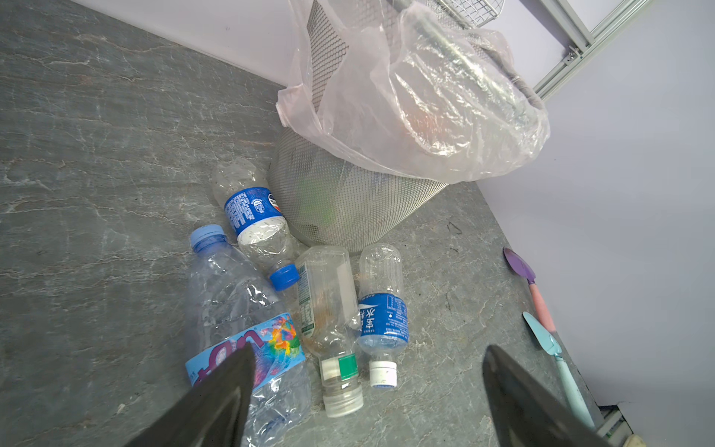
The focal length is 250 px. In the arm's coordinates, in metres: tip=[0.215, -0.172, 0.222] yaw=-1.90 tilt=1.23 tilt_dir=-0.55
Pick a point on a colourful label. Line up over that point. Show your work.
Colourful label: at (251, 205)
Going straight down, the gripper lands at: (255, 409)
Offset right in the image ≈ -0.050 m
Offset up in the image ≈ 0.176 m
Image right, in the arm's axes = (cos(yaw), sin(yaw)) = (cos(-1.90), sin(-1.90)) = (-0.323, -0.946)
Image up, in the arm's axes = (-sin(yaw), cos(yaw)) = (0.946, -0.323)
Move = offset right · image right + offset up · image up = -0.050 · (-0.323, -0.946) + 0.176 · (0.946, -0.323) = (0.183, -0.010) m
Goal = tip + move = (0.215, -0.172) + (0.183, -0.010) = (0.398, -0.182) m
Distance to move = √(0.183² + (-0.010)²) = 0.183 m
Lined up to begin with (within 0.02 m)? 0.183 ≥ 0.02, so no
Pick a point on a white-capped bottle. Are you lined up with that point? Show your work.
White-capped bottle: at (383, 339)
Going straight down, the gripper lands at: (255, 409)
Offset right in the image ≈ 0.124 m
Offset up in the image ≈ 0.066 m
Image right, in the arm's axes = (cos(yaw), sin(yaw)) = (cos(-1.90), sin(-1.90)) = (-0.323, -0.946)
Image up, in the arm's axes = (-sin(yaw), cos(yaw)) = (0.946, -0.323)
Move = offset right · image right + offset up · image up = 0.124 · (-0.323, -0.946) + 0.066 · (0.946, -0.323) = (0.022, -0.139) m
Goal = tip + move = (0.215, -0.172) + (0.022, -0.139) = (0.237, -0.311) m
Distance to move = √(0.022² + (-0.139)²) = 0.141 m
Lined up (within 0.02 m)? 0.141 ≥ 0.02, so no
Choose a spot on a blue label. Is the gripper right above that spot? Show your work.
Blue label: at (383, 309)
Going straight down, the gripper lands at: (255, 409)
Offset right in the image ≈ 0.123 m
Offset up in the image ≈ 0.096 m
Image right, in the arm's axes = (cos(yaw), sin(yaw)) = (cos(-1.90), sin(-1.90)) = (-0.323, -0.946)
Image up, in the arm's axes = (-sin(yaw), cos(yaw)) = (0.946, -0.323)
Move = offset right · image right + offset up · image up = 0.123 · (-0.323, -0.946) + 0.096 · (0.946, -0.323) = (0.051, -0.147) m
Goal = tip + move = (0.215, -0.172) + (0.051, -0.147) = (0.266, -0.319) m
Distance to move = √(0.051² + (-0.147)²) = 0.156 m
Lined up (within 0.02 m)? 0.156 ≥ 0.02, so no
